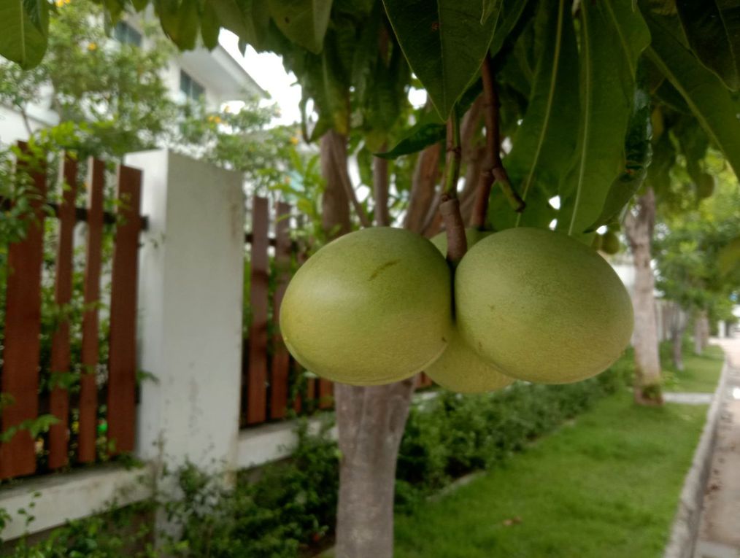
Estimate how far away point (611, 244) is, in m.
1.81
